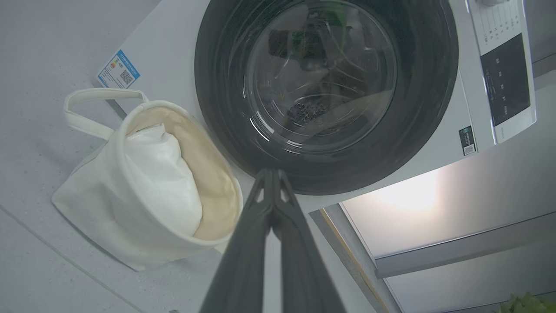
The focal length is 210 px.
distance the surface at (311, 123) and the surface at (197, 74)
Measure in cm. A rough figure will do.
27 cm.
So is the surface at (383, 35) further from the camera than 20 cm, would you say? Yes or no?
Yes.
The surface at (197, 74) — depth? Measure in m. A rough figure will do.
0.44 m.
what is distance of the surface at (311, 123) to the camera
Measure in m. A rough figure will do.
0.51 m.
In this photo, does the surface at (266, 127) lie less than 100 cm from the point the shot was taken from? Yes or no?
Yes.
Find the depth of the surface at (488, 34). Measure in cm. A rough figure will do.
35 cm.
